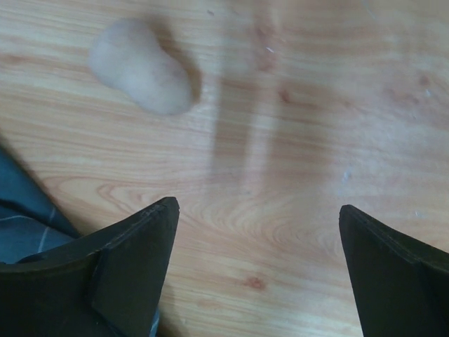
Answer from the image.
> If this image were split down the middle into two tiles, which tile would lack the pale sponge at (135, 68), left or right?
right
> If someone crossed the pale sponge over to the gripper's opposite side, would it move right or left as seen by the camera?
right
